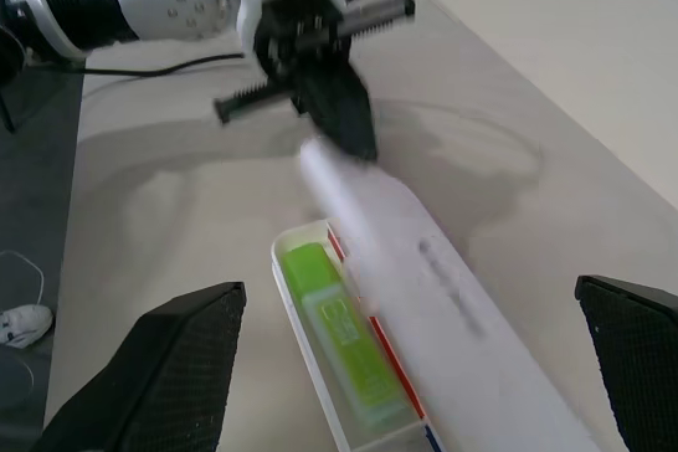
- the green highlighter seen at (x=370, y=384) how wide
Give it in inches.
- 1 in
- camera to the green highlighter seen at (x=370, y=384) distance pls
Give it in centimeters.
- 24 cm or so.
